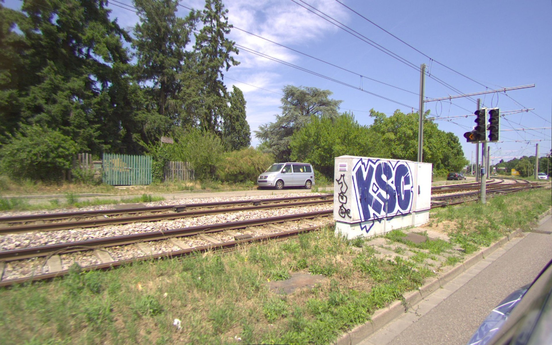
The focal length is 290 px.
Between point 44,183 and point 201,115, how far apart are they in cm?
1105

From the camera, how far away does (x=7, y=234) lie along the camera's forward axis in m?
5.76

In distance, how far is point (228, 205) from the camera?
35.7ft

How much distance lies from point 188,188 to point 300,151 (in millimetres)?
14736

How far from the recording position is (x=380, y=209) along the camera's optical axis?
5288 mm

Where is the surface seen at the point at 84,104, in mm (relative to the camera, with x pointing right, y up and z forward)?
(-13021, 4291, 19778)

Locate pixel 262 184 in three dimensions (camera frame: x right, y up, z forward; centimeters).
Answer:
(-71, -102, 2006)

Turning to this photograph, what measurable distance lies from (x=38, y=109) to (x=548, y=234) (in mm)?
25321

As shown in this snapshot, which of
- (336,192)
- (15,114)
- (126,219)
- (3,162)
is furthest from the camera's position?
(15,114)

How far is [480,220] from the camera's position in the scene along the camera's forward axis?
691 centimetres

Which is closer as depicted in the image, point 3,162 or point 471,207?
point 471,207

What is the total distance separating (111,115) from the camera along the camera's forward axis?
71.8ft

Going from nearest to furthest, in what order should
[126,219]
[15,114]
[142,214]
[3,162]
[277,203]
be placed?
[126,219] < [142,214] < [277,203] < [3,162] < [15,114]

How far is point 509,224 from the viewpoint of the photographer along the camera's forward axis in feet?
23.3

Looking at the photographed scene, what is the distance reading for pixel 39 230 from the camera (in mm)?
6040

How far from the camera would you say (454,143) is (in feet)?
209

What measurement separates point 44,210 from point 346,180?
8696mm

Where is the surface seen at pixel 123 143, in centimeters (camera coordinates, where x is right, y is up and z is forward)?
(-1261, 211, 2421)

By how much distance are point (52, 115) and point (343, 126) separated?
75.4ft

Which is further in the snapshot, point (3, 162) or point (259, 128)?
point (259, 128)

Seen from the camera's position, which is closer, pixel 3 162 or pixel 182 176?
pixel 3 162

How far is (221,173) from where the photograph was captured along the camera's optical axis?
19.7 metres

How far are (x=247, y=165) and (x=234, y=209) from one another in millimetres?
11044
